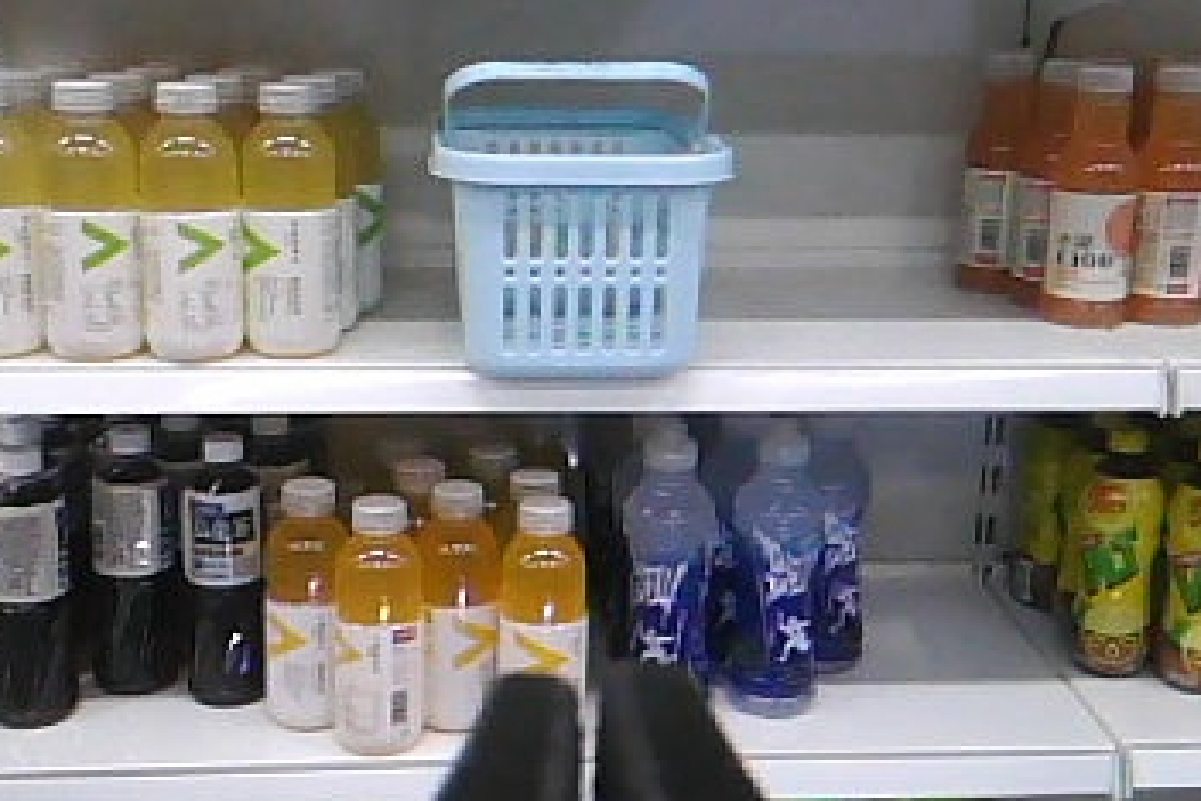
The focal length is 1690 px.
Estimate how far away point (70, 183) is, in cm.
109.7
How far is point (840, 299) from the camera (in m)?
1.378
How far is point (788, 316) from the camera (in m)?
1.306
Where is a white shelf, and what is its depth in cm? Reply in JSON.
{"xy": [874, 344], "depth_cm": 123.8}
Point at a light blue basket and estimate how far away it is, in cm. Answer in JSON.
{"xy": [583, 224], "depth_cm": 108.1}
